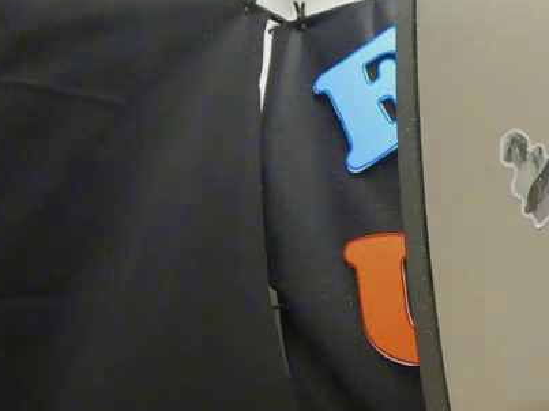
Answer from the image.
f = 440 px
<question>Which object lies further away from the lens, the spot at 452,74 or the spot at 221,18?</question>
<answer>spot at 221,18</answer>
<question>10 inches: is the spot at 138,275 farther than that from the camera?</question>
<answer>Yep.</answer>
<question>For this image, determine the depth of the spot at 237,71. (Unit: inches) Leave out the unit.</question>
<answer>41.5</answer>
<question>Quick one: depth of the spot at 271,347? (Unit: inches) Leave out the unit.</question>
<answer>37.7</answer>
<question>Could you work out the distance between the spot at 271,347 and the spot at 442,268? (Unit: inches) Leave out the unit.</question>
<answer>29.7</answer>
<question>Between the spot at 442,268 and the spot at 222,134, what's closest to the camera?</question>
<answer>spot at 442,268</answer>
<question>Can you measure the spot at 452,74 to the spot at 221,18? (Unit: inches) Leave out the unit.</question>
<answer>35.0</answer>
